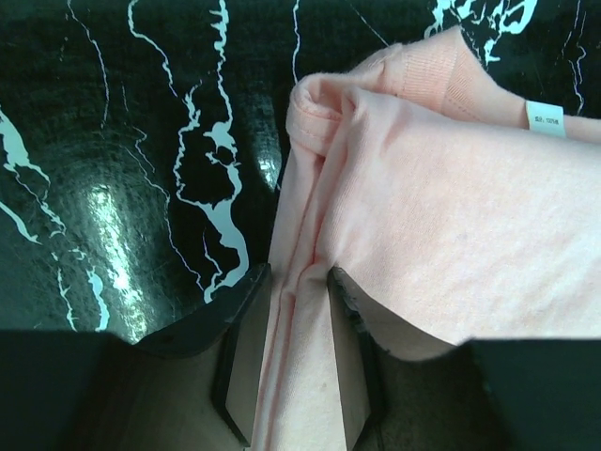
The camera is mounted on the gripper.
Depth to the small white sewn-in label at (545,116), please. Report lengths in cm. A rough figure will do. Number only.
15
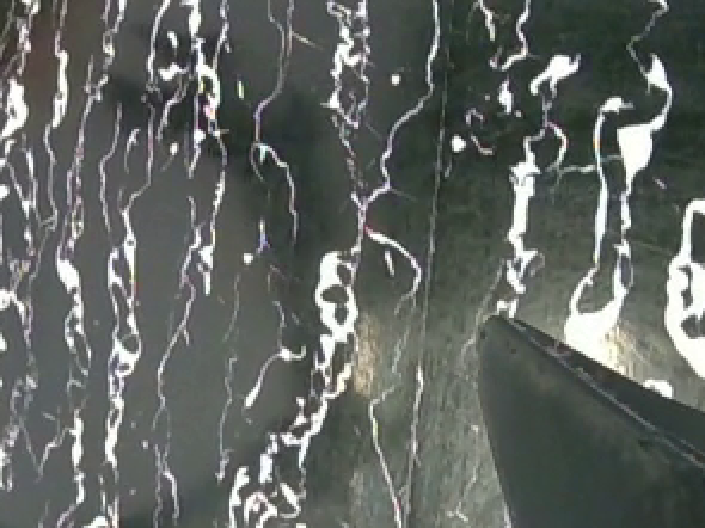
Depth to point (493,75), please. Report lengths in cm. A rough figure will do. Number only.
43
